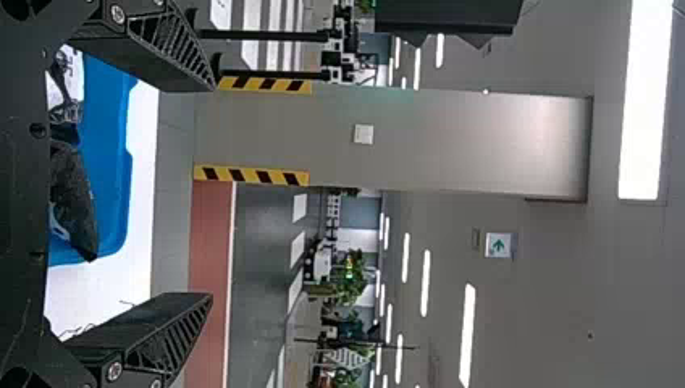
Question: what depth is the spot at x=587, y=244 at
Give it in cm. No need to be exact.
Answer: 230

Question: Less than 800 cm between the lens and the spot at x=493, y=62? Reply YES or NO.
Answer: YES.

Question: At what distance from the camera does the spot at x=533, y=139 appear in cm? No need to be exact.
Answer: 234

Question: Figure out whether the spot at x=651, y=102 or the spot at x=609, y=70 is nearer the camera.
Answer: spot at x=651, y=102

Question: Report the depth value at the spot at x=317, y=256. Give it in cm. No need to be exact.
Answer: 936

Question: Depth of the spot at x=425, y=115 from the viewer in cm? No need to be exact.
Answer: 236

